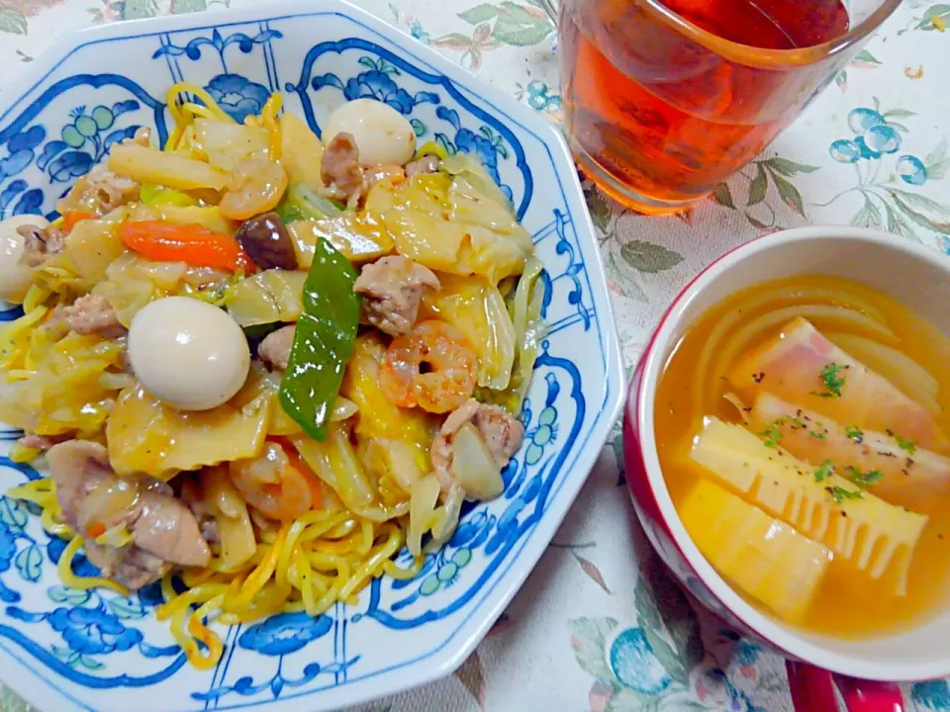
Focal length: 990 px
> Am I right that the cooked shrimp near (429, 368) is wider than 1 cm? True or false?
True.
> Am I right that the stir-fried cabbage leaf near (453, 225) is wider than 7 cm? True or false?
False.
> What's the 3D distance the shredded cabbage near (523, 338) to the cooked shrimp near (429, 368) in cm?
3.0 cm.
> how long is the stir-fried cabbage leaf near (453, 225) actually, not in the image
Measure in cm.
5.0 cm.
> Looking at this picture, how long is the shredded cabbage near (523, 338) in cm?
4.5 cm.
> Give the depth of the cooked shrimp near (429, 368) relative to the camera. Measure in cm.
28.3 cm.
